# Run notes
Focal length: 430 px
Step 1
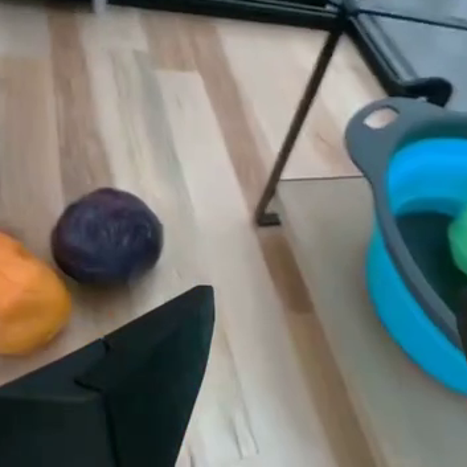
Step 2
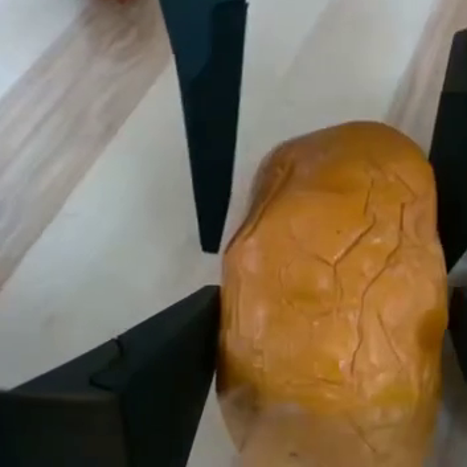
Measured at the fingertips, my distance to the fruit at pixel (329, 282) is 0.028 m.
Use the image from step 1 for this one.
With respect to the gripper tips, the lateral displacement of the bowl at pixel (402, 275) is 0.037 m right.
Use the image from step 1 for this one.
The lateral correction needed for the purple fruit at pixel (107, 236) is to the left.
